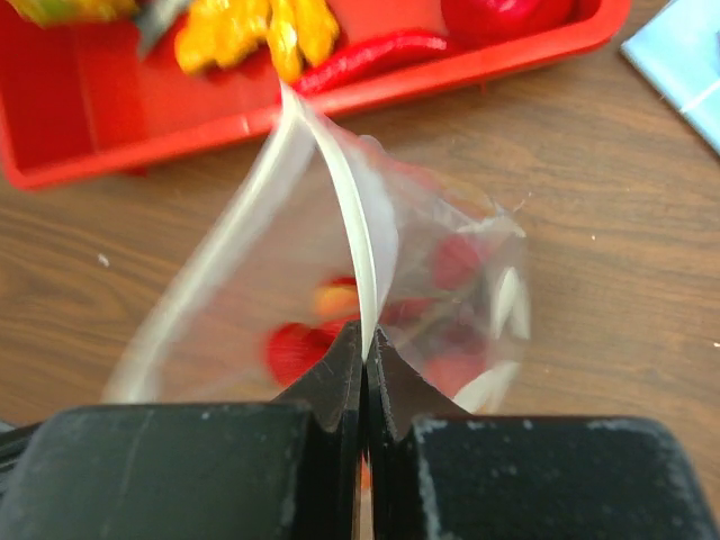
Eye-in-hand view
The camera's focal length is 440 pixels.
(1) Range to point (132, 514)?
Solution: ~29 mm
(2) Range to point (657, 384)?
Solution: ~305 mm
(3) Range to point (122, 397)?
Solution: ~438 mm
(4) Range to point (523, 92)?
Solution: ~304 mm
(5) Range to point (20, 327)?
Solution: ~468 mm
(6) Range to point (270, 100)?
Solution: ~353 mm
